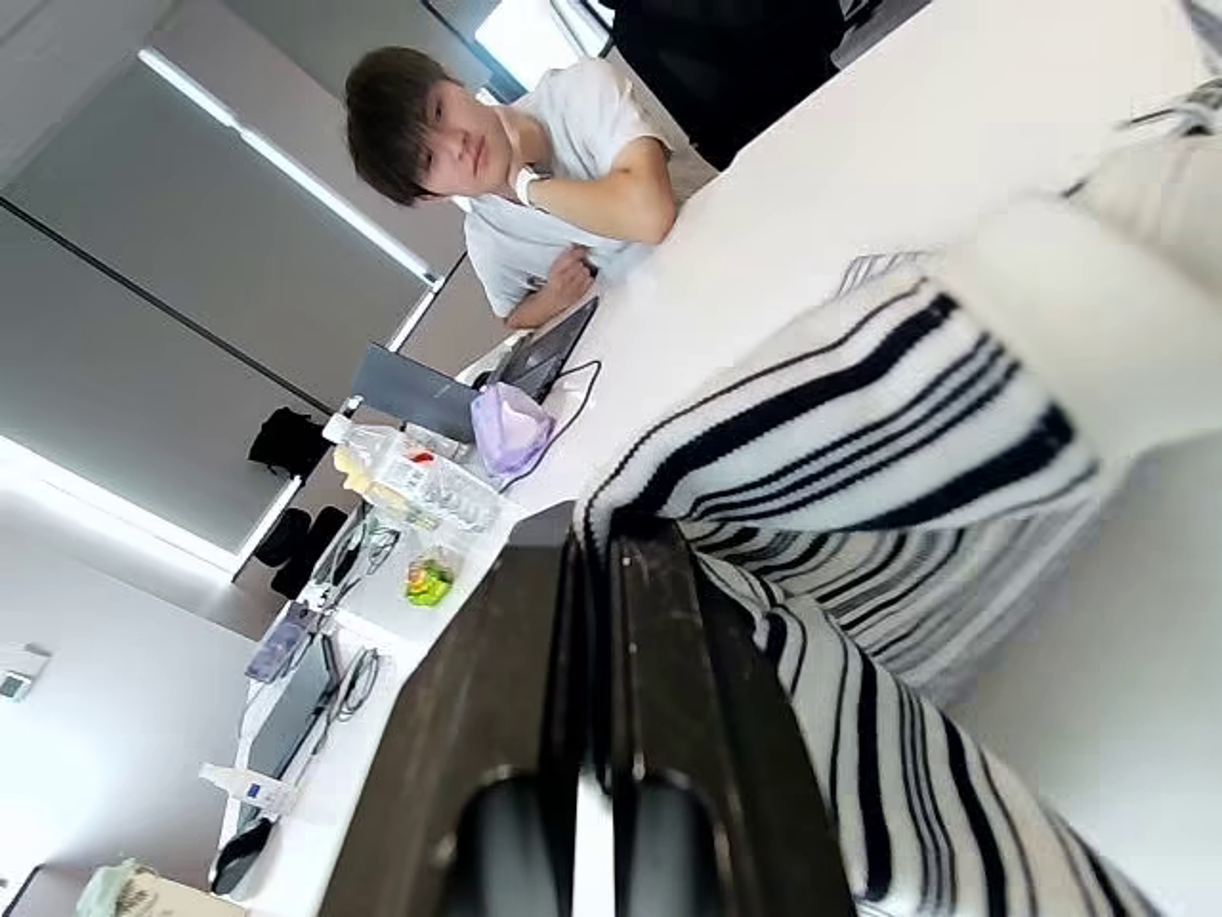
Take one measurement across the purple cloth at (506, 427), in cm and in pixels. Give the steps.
Physical span ≈ 10.9 cm
Edge pixels: (481, 459), (529, 398)
Span in the image = √((529 − 481)² + (459 − 398)²) = 78 px
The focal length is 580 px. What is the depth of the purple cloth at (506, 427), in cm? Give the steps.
Depth = focal length × physical span ÷ span in the image = 580 × 10.9 ÷ 78 = 81.1 cm
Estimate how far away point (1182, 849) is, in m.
0.143
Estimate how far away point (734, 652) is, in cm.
6.2
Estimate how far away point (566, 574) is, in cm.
7.2
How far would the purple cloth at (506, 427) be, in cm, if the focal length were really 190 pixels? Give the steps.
Depth = focal length × physical span ÷ span in the image = 190 × 10.9 ÷ 78 = 26.6 cm
